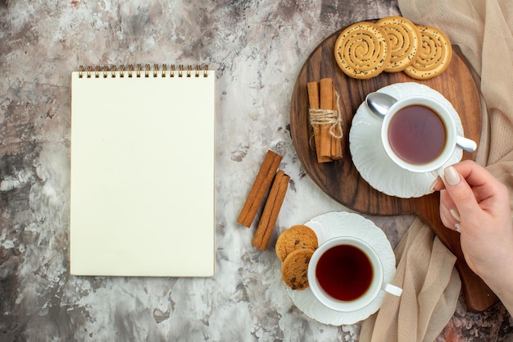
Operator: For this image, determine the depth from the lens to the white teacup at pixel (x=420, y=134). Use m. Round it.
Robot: 0.71 metres
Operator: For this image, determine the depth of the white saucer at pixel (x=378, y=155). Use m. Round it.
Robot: 0.73 metres
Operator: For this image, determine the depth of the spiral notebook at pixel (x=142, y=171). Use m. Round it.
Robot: 0.77 metres
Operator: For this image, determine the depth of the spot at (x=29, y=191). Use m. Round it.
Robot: 0.80 metres
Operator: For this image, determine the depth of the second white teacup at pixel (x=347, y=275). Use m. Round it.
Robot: 0.73 metres
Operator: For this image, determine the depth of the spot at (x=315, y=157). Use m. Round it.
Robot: 0.75 metres
